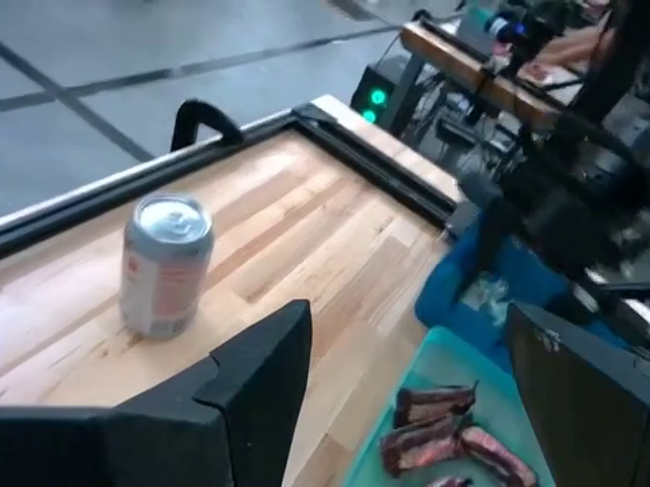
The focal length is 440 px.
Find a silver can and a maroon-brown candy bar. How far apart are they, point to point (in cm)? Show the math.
Silver can: at (168, 229), depth: about 32.7 cm
Maroon-brown candy bar: at (423, 405), depth: about 41.9 cm
Difference across the image: about 26.0 cm
Depth difference = 41.9 - 32.7 = 9.2 cm
Distance = sqrt(difference across the image^2 + depth difference^2) = sqrt(26.0^2 + 9.2^2) = 27.6 cm
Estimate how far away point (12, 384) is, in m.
0.322
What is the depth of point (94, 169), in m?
1.646
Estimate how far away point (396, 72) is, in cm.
216.6
